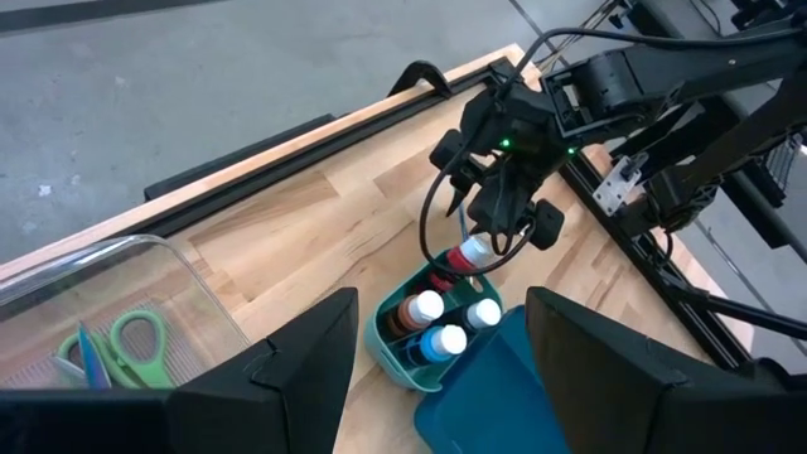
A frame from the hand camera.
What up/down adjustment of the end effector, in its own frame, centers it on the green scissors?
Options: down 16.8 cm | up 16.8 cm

down 16.8 cm

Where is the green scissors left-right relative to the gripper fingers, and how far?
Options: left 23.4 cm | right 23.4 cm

left 23.4 cm

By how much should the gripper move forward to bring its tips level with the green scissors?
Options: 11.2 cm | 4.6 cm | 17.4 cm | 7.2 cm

17.4 cm

